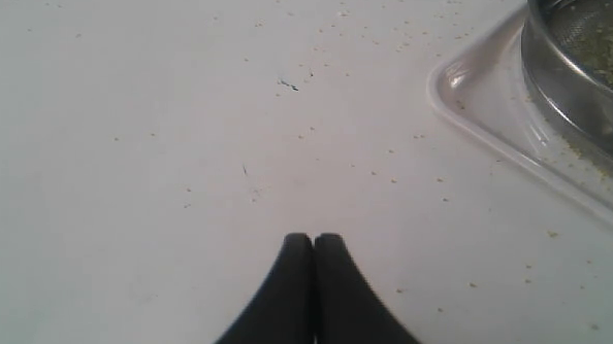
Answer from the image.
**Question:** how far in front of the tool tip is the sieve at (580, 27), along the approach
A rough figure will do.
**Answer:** Estimated 0.23m.

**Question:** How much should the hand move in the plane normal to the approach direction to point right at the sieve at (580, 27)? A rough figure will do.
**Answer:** It's 0.18m right and 0.02m up in the gripper's frame.

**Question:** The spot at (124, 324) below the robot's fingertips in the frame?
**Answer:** Yes.

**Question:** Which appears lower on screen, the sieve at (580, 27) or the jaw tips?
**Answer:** In the frame, the jaw tips appear lower than the sieve at (580, 27).

